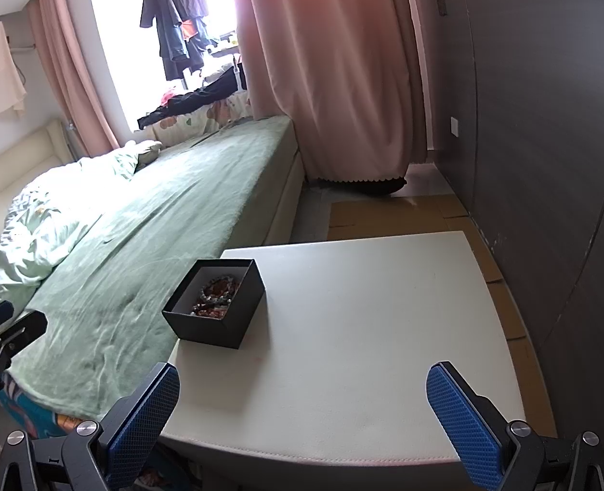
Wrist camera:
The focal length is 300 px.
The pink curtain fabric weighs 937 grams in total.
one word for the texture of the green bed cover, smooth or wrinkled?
Wrinkled

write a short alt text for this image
A gripper camera view of a bedroom with an open black box on a white surface next to a bed.

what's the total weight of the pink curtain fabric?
The pink curtain fabric weighs 937 grams in total.

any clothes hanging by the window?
Yes, dark clothes are hanging there.

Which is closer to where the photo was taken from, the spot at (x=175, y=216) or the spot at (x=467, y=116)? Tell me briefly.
The spot at (x=175, y=216), it seems.

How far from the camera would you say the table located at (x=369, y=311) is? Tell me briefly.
14 inches or so.

